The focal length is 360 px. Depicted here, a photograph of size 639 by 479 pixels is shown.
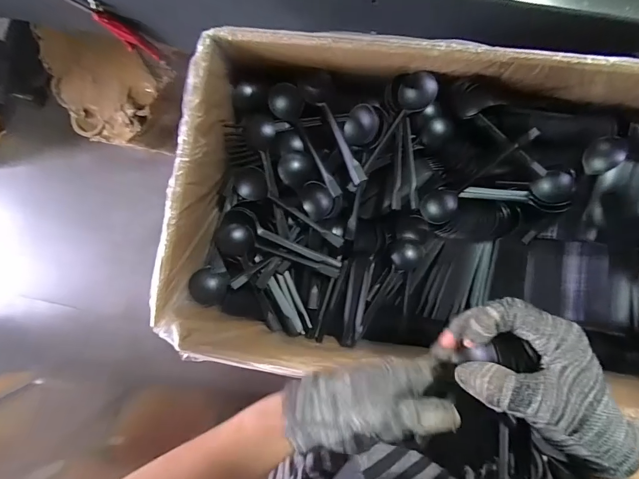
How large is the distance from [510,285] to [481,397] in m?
0.220

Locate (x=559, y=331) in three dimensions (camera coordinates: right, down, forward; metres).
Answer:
(0.162, 0.062, 0.233)

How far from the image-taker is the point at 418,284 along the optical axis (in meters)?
0.409

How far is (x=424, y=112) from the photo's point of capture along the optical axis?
37.7cm

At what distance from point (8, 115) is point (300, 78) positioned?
1.462 m

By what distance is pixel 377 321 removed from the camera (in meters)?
0.410

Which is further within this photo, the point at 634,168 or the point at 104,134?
the point at 104,134

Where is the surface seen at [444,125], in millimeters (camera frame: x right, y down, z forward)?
(134, -122, 375)

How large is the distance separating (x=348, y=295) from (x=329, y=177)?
13.8cm

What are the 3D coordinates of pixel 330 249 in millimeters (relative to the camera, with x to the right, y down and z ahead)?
(13, 12, 411)

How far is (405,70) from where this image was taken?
360mm

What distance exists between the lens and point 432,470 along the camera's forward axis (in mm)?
243

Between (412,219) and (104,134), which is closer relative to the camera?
(412,219)

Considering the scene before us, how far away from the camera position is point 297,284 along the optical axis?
421mm

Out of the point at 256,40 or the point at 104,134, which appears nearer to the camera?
the point at 256,40

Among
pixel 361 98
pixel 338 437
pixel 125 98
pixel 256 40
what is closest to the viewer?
pixel 338 437

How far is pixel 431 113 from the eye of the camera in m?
0.376

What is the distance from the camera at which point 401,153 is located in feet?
1.231

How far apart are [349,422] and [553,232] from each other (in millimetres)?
326

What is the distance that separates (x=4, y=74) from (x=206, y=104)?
1.363 m

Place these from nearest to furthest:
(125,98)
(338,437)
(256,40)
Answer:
(338,437), (256,40), (125,98)

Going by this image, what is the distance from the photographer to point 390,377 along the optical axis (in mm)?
260

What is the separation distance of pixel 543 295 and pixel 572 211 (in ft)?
0.335
